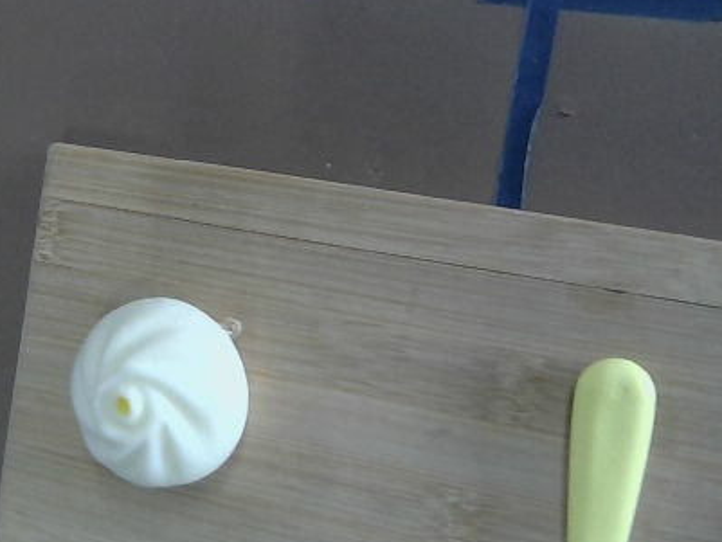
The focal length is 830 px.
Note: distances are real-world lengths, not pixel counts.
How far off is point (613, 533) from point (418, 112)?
142 mm

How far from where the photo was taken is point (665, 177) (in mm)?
263

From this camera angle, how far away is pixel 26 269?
303mm

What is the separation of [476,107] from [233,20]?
8.9cm

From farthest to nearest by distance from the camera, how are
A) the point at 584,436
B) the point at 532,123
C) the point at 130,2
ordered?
the point at 130,2 > the point at 532,123 > the point at 584,436

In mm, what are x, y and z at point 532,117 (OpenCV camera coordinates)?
(54, -49, 270)

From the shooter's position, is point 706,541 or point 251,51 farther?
point 251,51

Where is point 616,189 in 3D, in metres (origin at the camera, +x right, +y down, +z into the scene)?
(0.080, -0.025, 0.266)

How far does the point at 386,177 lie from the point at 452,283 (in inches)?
1.76

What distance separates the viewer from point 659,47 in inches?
10.34

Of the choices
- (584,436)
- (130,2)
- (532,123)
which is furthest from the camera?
(130,2)

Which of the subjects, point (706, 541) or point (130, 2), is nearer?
point (706, 541)

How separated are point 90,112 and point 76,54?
0.072 feet

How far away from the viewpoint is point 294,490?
0.882 ft

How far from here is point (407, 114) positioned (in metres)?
0.277

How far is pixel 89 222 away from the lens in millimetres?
280

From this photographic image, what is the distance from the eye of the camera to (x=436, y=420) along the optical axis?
26.0 cm

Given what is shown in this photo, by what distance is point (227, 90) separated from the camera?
0.943ft

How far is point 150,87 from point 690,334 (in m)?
0.195

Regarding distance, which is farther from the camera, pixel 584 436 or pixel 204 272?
pixel 204 272

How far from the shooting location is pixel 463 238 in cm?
25.9

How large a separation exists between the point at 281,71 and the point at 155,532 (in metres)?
0.162

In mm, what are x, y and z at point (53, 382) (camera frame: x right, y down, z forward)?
(-107, 39, 284)
